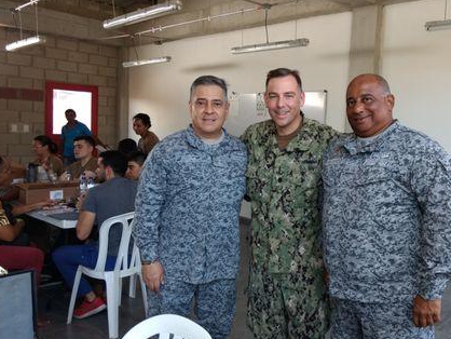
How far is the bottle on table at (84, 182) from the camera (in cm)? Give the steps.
Opposite edges: (83, 173), (83, 194)
Actual size ≈ 18.4 cm
Size in the image = 194 - 173 = 21 px
Focal length ≈ 420 px
Distance from the camera = focal length * actual size / size in the image = 420 * 18.4 / 21 = 368.0 cm
